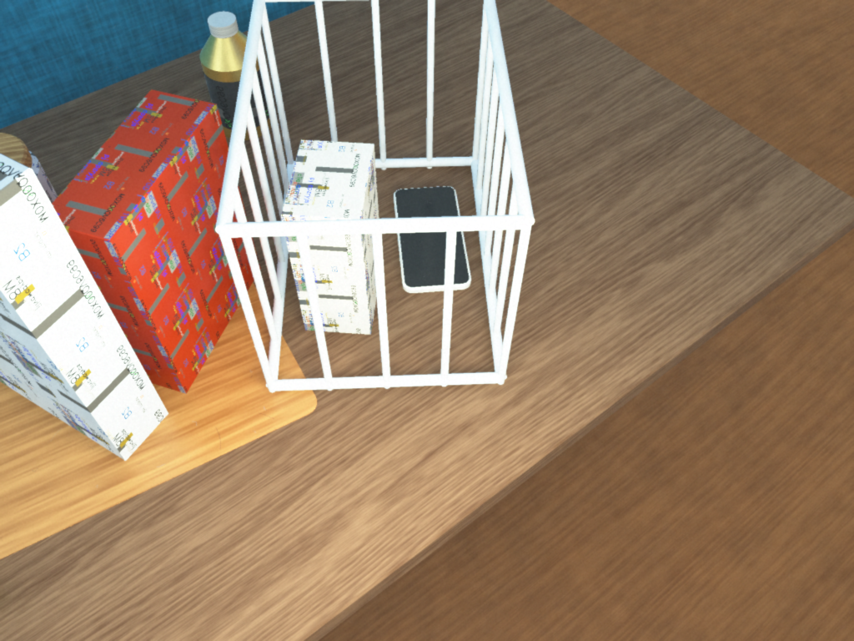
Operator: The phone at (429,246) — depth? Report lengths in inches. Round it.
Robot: Estimated at 31 inches.
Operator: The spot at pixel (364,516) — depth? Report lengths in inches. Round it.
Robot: Estimated at 24 inches.
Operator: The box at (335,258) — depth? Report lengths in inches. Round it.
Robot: Estimated at 25 inches.
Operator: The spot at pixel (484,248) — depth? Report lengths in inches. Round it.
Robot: Estimated at 30 inches.
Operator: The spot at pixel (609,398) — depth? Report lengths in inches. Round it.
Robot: Estimated at 27 inches.
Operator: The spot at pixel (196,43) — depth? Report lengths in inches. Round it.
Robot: Estimated at 43 inches.
